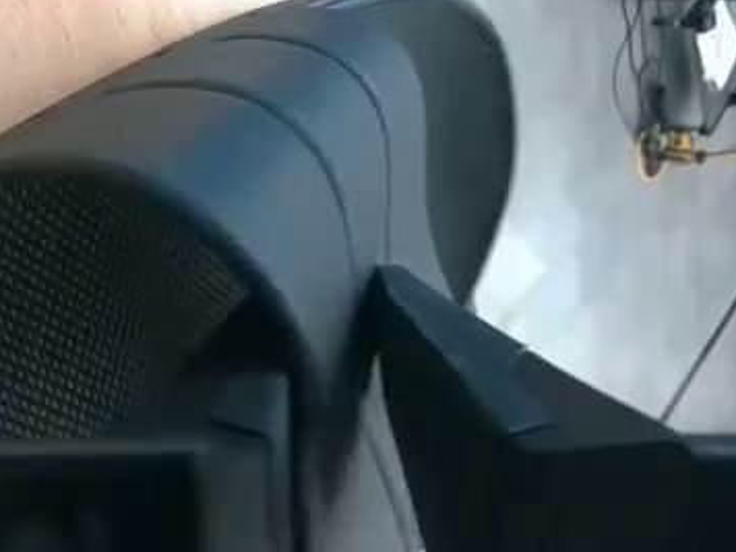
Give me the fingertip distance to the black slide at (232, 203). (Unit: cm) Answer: 3.2 centimeters
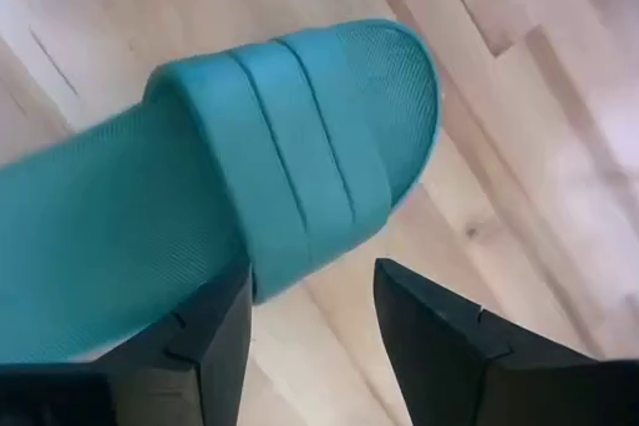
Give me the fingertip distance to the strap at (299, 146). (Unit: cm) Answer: 6.5 centimeters
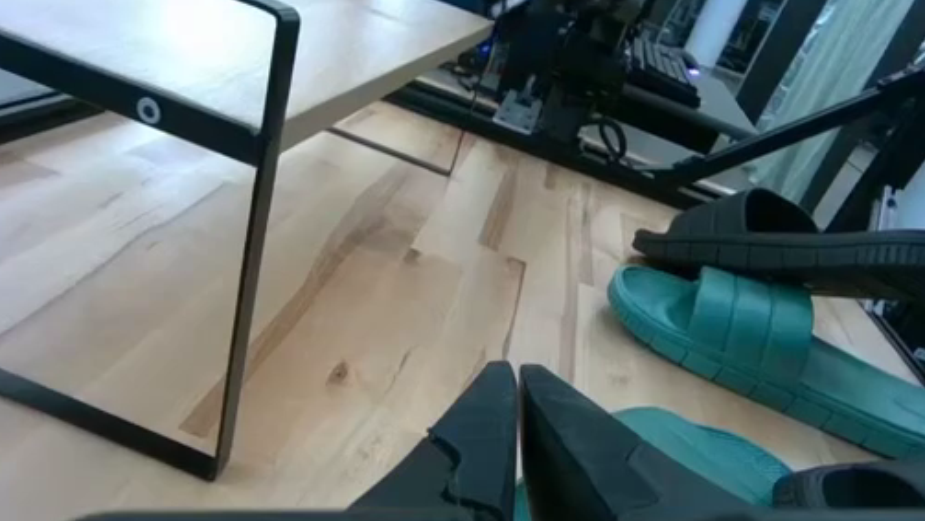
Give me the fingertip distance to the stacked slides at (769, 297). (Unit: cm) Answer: 38.9 centimeters
